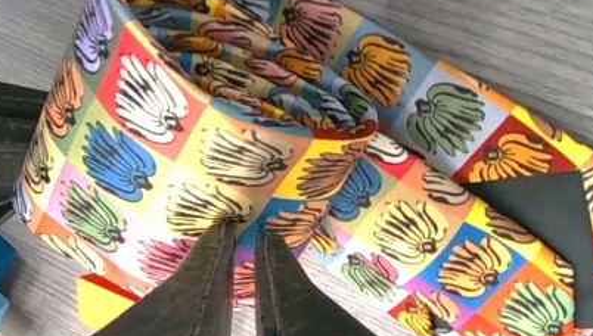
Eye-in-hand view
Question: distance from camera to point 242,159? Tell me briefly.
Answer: Point 242,159 appears at a camera distance of 5.2in.

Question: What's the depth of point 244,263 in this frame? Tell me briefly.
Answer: From the viewpoint of this photo, point 244,263 is 6.0in away.

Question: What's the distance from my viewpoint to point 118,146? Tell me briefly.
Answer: The depth at point 118,146 is 5.4in.

